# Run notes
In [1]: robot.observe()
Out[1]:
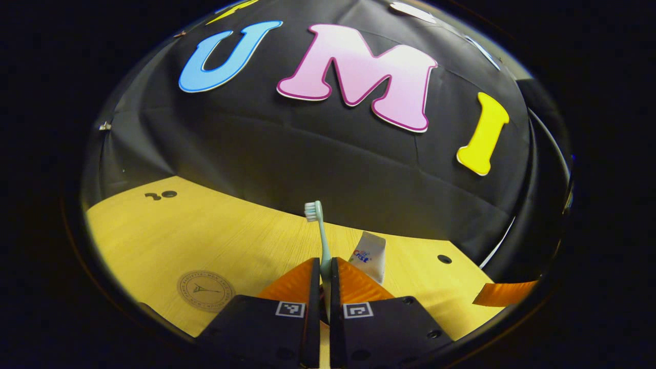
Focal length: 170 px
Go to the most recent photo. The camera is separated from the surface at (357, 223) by 0.472 meters.
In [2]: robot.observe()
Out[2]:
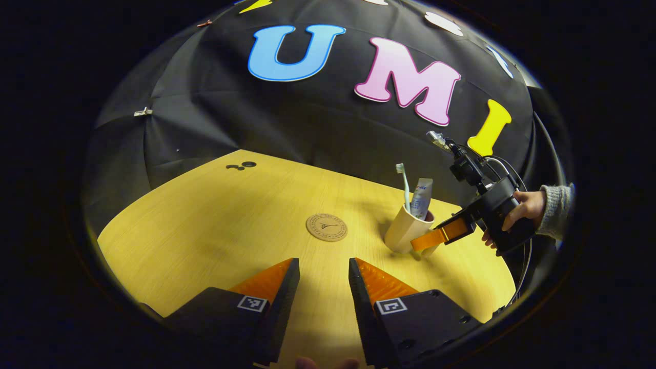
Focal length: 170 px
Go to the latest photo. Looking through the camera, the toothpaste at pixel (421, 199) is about 0.304 meters away.
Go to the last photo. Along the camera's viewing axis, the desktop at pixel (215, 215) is 0.276 meters out.
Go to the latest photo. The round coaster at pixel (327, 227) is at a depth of 0.338 meters.
